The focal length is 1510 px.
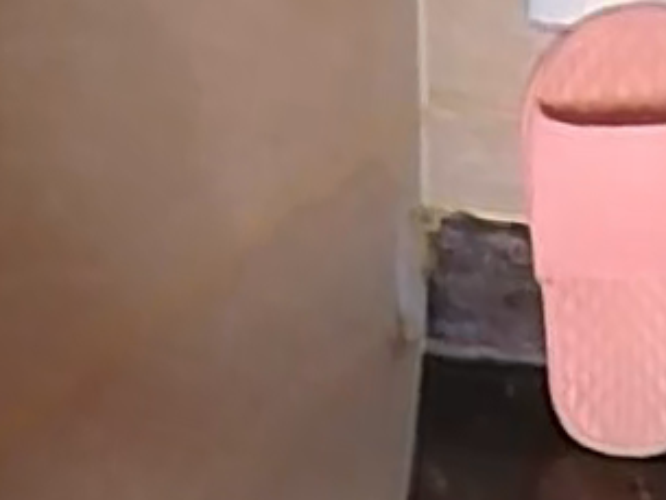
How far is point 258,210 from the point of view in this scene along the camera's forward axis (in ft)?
2.55

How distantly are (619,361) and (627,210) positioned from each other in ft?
0.34

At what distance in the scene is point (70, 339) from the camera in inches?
26.96

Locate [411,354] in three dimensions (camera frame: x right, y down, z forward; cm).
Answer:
(5.0, 6.6, 95.5)

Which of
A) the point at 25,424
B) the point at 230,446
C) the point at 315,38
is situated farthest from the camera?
the point at 230,446

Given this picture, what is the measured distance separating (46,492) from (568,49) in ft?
1.13

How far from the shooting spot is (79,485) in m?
0.74

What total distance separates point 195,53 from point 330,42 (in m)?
0.11

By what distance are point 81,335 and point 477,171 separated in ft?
0.91

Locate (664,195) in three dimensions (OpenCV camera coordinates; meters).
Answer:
(0.171, -0.028, 0.779)

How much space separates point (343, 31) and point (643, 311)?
22.5 centimetres

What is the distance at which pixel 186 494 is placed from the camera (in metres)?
0.82

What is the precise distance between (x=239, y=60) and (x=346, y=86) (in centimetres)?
9.6

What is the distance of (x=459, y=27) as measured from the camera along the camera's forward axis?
0.79 meters

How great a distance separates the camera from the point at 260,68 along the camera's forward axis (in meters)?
0.73

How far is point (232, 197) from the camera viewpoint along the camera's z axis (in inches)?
29.52

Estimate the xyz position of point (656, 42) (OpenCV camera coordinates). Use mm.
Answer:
(163, -104, 761)

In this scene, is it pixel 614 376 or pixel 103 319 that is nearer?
pixel 103 319

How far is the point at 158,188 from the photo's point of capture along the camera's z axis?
2.251ft

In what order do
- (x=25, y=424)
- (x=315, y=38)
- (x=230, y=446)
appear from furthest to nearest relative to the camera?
(x=230, y=446) > (x=315, y=38) > (x=25, y=424)

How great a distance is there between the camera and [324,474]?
0.95 metres

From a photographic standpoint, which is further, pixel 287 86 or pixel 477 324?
pixel 477 324

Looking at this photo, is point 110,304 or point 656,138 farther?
point 656,138
